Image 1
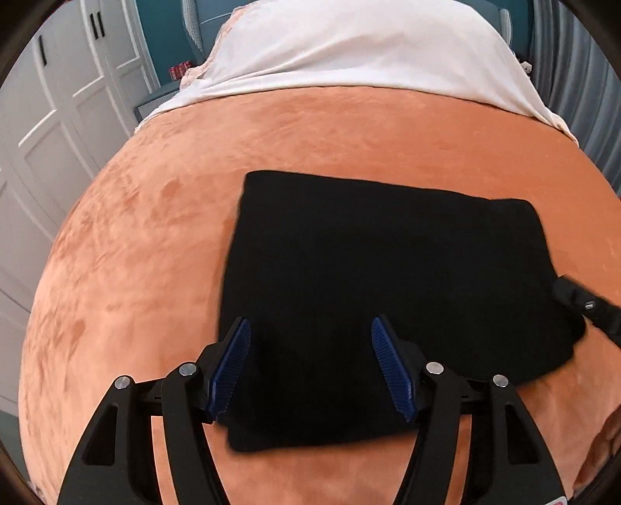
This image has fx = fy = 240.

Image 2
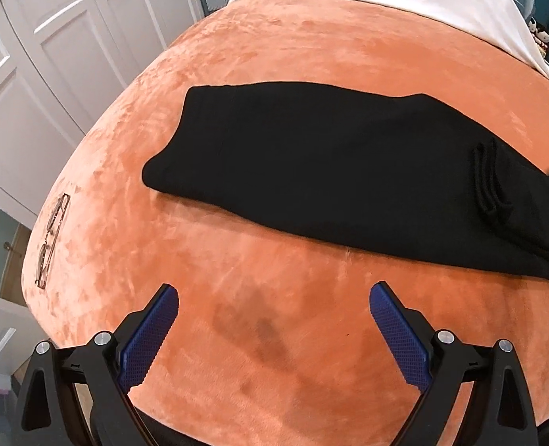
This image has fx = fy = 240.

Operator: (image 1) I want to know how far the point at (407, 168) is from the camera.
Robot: 10.9 inches
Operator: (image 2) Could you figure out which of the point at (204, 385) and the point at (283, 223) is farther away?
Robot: The point at (283, 223)
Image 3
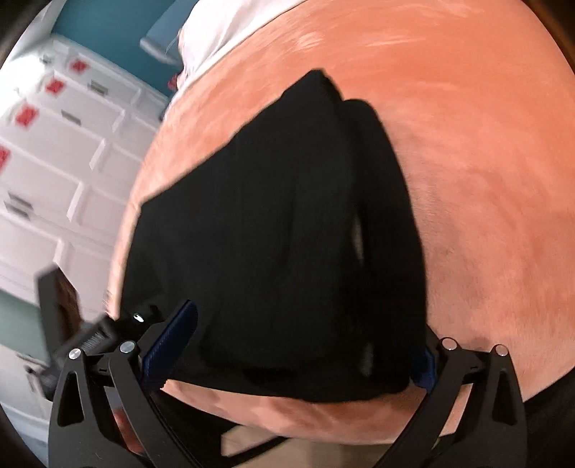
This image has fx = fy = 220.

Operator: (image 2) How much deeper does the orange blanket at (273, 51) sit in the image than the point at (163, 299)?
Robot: 11.1 inches
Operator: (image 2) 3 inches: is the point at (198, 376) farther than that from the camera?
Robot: Yes
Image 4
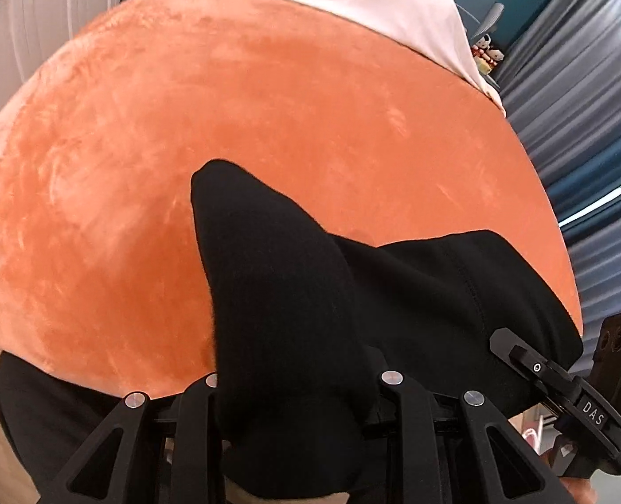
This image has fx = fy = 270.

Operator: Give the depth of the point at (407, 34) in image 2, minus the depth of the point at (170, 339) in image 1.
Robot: 9.9 inches
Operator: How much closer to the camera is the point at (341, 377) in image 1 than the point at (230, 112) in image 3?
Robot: 7.8 inches
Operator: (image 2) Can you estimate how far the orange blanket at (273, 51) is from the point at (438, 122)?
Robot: 12.5 inches
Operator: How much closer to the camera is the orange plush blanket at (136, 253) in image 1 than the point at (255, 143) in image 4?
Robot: 4.3 inches
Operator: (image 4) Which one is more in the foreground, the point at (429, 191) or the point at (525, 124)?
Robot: The point at (429, 191)
